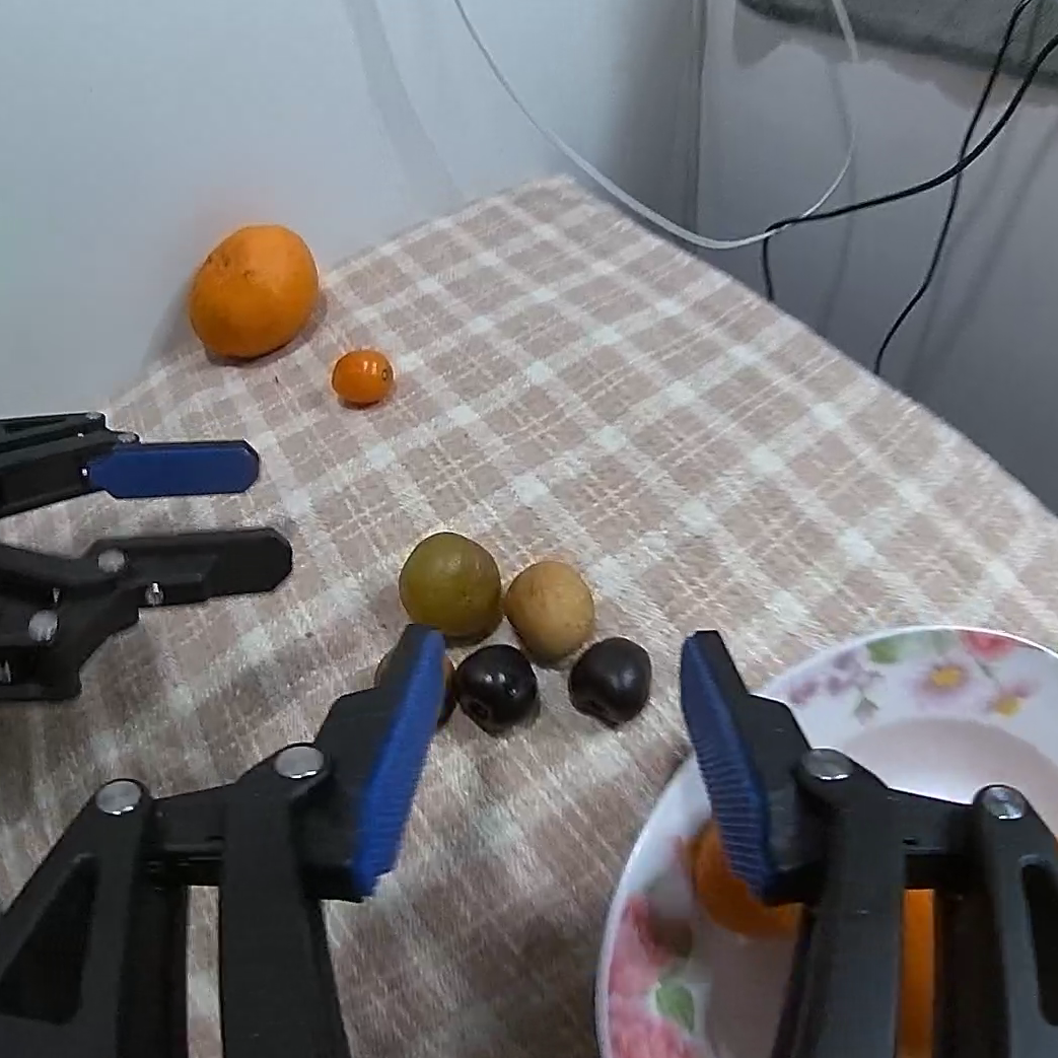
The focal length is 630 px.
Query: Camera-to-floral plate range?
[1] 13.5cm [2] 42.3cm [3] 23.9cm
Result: 1
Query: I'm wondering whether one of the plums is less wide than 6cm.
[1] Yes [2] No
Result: 1
